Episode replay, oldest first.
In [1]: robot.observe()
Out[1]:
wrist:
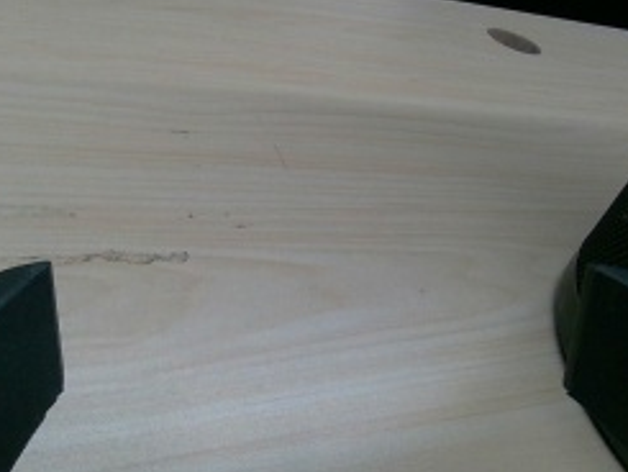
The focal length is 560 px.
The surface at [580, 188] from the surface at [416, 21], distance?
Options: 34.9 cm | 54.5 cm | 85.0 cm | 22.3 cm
22.3 cm
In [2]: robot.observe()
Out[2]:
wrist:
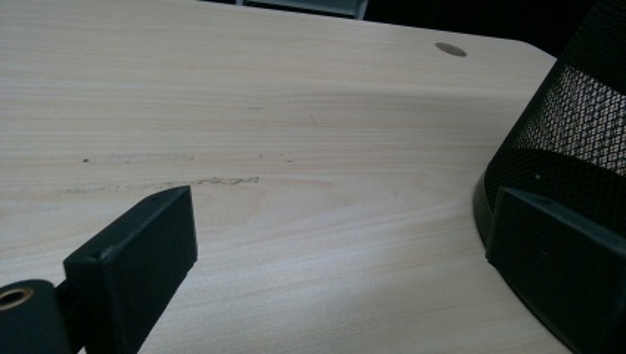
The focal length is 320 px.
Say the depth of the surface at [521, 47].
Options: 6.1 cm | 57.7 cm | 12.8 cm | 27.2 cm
57.7 cm
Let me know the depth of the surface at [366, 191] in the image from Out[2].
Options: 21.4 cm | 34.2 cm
21.4 cm
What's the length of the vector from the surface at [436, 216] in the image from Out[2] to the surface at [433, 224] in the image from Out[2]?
0.9 cm.
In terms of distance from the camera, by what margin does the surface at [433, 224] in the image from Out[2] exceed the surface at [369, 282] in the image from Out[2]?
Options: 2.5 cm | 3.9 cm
3.9 cm
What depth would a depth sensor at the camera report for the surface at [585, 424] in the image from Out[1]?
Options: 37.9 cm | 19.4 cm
19.4 cm
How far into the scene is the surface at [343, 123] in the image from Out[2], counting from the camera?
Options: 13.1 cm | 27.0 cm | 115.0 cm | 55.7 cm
27.0 cm
